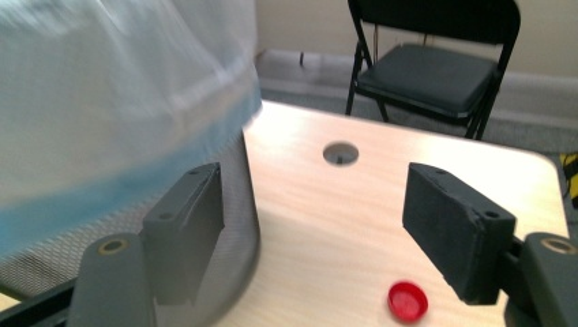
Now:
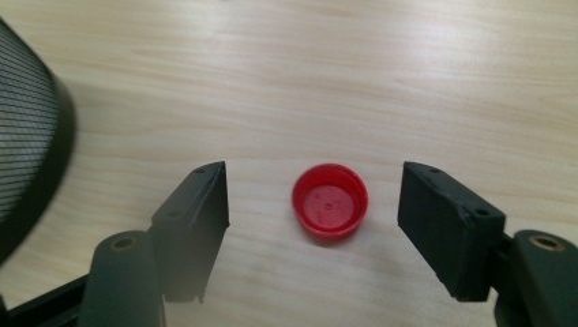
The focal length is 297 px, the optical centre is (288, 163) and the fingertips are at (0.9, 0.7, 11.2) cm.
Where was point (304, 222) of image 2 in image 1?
[393, 309]
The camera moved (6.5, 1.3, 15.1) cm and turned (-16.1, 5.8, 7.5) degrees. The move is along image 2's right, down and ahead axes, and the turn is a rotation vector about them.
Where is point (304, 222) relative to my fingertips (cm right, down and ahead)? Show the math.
In image 1: (393, 309)
Lens distortion: small
With the camera's turn undone = (393, 309) rotated by (16.1, -5.8, -7.5) degrees = (364, 202)
Disparity in x = 364 - 304 = 60 px
Pixels from centre = 364 - 288 = 76 px
Depth = (focal length * move right - pixels from centre * move ahead) / disparity = (297 * 6.5 - 76 * 15.1) / 60 = (1930.5 - 1147.6) / 60 = 782.9 / 60 = 13.0 cm
Right of the camera = (x - centre x) * depth / focal length = (304 - 288) * 13.0 / 297 = 0.7 cm
Down from the camera = (y - centre y) * depth / focal length = (222 - 163) * 13.0 / 297 = 2.6 cm
Offset = (right, down, depth) - fingertips = (0.7, 2.6, 13.0) - (0.9, 0.7, 11.2) = (-0.2, 1.9, 1.8) cm
If I closed now, would that point be between the fingertips? no
